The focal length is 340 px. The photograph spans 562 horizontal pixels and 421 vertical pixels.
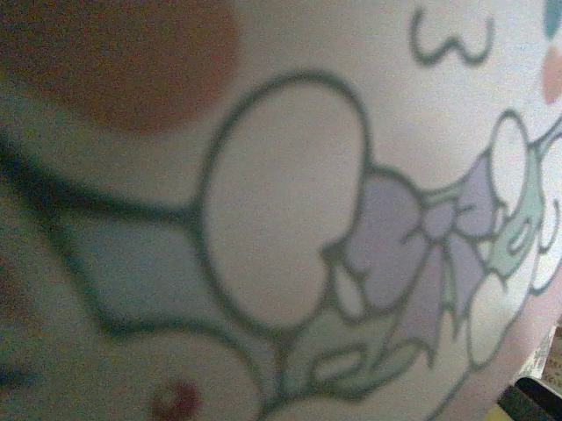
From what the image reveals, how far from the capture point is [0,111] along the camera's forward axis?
24mm
